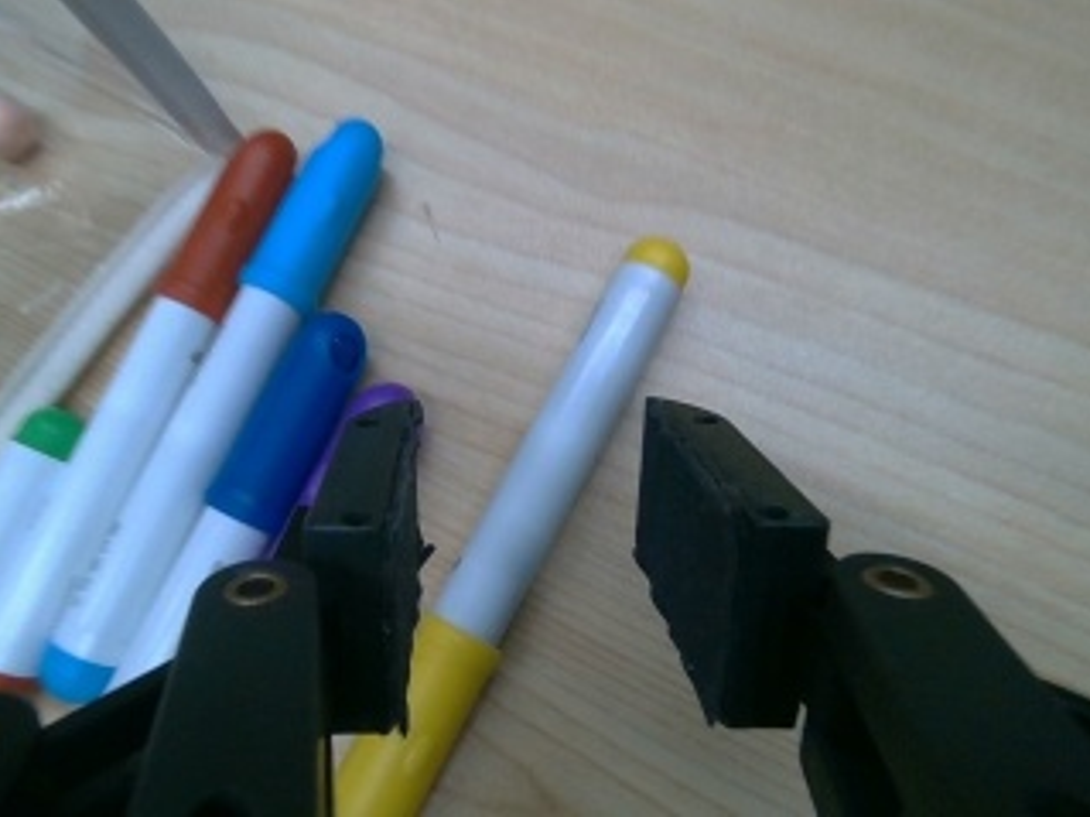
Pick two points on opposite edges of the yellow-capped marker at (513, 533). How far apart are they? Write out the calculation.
Actual size ≈ 1.4 cm
Edge pixels: (482, 516), (547, 552)
Size in the image = √((547 − 482)² + (552 − 516)²) = 74 px
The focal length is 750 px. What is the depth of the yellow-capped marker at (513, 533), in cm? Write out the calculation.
Depth = focal length × actual size ÷ size in the image = 750 × 1.4 ÷ 74 = 14.2 cm
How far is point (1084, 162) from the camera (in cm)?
16.5
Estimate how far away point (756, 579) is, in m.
0.07
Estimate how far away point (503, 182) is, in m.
0.18
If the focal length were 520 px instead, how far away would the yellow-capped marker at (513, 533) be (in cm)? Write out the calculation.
Depth = focal length × actual size ÷ size in the image = 520 × 1.4 ÷ 74 = 9.8 cm
